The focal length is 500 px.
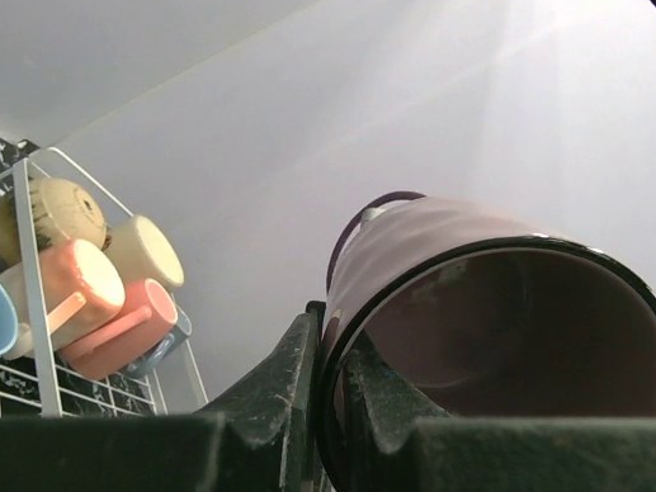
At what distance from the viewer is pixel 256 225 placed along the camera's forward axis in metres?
0.79

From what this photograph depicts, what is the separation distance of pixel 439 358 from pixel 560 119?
686 mm

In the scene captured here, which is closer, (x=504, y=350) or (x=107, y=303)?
(x=504, y=350)

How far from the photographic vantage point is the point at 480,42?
80.4 cm

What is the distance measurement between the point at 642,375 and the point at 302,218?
2.199ft

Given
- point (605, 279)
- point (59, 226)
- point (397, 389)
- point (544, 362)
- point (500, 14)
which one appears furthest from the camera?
point (500, 14)

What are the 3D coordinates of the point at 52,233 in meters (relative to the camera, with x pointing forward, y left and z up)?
(0.482, 0.265, 0.011)

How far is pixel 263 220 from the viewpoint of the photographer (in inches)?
31.01

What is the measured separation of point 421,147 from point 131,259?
1.502 feet

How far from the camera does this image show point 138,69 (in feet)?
2.62

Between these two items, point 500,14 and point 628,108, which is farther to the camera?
point 500,14

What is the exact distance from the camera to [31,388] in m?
0.44

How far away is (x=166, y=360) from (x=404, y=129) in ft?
1.61

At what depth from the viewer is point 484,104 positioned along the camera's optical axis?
77.8 cm

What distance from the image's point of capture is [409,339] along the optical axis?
0.615ft

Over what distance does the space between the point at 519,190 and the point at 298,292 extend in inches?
14.32

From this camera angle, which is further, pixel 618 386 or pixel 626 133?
pixel 626 133

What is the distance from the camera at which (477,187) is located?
75.1 cm

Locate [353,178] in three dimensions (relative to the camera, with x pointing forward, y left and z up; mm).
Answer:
(787, -40, 106)

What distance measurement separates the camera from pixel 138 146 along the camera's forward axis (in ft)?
2.74

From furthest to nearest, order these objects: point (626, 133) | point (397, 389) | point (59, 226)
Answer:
1. point (626, 133)
2. point (59, 226)
3. point (397, 389)

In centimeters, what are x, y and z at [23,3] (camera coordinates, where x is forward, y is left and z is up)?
(60.3, 35.9, 28.6)
